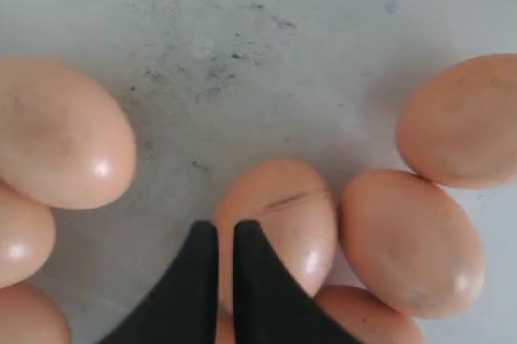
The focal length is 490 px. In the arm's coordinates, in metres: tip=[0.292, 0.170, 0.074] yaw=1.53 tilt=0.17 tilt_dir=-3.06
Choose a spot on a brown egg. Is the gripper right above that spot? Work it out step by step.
Brown egg: at (410, 243)
Going straight down, the gripper lands at: (230, 197)
Gap right in the picture ≈ 0.055 m
Gap up in the picture ≈ -0.009 m
Picture right, in the arm's axes = (cos(yaw), sin(yaw)) = (cos(1.53), sin(1.53)) = (0.041, 0.999)
Picture up, in the arm's axes = (-sin(yaw), cos(yaw)) = (-0.999, 0.041)
Move = gap right · picture right + gap up · picture up = 0.055 · (0.041, 0.999) + (-0.009) · (-0.999, 0.041) = (0.011, 0.055) m
Target = tip + move = (0.292, 0.170) + (0.011, 0.055) = (0.303, 0.225) m
Length of the move = √(0.011² + 0.055²) = 0.056 m
Lined up (within 0.02 m)? 0.056 ≥ 0.02, so no
